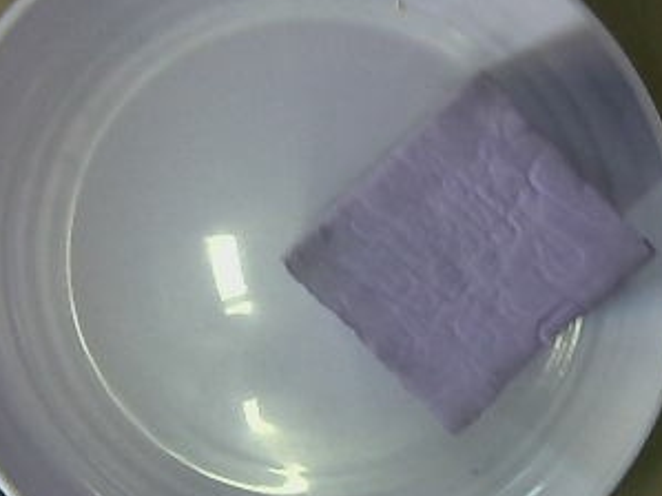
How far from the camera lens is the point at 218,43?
0.904ft

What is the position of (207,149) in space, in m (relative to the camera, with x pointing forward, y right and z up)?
(0.283, -0.033, 0.026)

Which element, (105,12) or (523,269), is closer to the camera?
(523,269)

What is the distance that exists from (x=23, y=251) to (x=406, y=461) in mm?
121

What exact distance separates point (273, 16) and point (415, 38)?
3.7 centimetres

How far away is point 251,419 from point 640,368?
111mm

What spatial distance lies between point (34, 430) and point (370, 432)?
3.66 inches

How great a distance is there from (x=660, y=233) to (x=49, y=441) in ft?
0.575

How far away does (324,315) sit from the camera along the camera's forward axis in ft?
0.950

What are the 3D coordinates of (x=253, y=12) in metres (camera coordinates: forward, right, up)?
(0.273, -0.020, 0.061)

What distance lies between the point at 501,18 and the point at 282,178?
0.236ft

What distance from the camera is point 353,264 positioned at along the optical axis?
22.9cm

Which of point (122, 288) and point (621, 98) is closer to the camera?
point (621, 98)

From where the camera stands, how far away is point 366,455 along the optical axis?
0.972 ft

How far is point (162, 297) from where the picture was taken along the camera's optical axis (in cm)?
29.1

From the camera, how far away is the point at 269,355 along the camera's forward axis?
11.52 inches

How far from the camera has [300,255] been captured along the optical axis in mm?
230

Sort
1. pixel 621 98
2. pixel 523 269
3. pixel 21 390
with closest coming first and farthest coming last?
pixel 523 269 < pixel 621 98 < pixel 21 390

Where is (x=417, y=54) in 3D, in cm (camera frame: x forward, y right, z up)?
(27.5, 2.3, 5.1)

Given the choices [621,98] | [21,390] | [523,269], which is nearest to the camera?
[523,269]

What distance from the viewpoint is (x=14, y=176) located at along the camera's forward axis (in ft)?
0.910

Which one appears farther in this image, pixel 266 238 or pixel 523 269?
pixel 266 238

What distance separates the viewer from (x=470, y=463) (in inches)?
11.52
